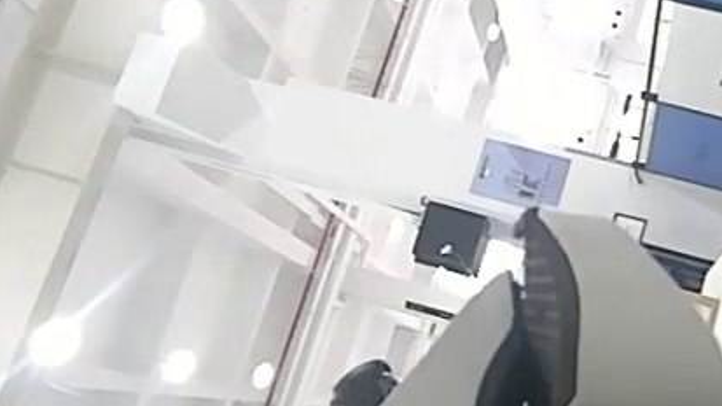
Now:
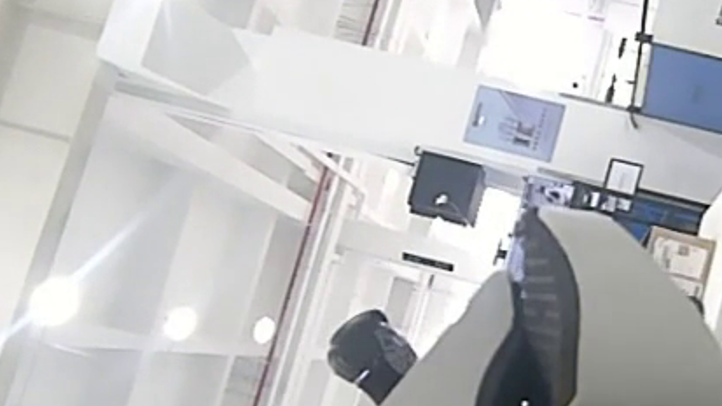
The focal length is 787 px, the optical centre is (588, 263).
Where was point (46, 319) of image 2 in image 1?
[46, 359]
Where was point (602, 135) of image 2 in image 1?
[606, 189]
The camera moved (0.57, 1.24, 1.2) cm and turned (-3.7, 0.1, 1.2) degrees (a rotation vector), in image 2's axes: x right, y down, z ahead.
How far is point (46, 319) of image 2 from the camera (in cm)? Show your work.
Same point in image 1: (46, 359)
Lens distortion: small
With the camera's turn undone = (46, 359) rotated by (3.7, -0.1, -1.2) degrees = (49, 319)
Disparity in x = 49 - 46 = 3 px, too small to triangulate
Estimated depth ~ 350.7 cm
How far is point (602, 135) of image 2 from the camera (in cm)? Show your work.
Same point in image 1: (606, 189)
Lens distortion: small
With the camera's turn undone = (606, 189) rotated by (3.7, -0.1, -1.2) degrees = (603, 137)
Disparity in y = 137 - 135 = 2 px, too small to triangulate
Estimated depth ~ 388.9 cm
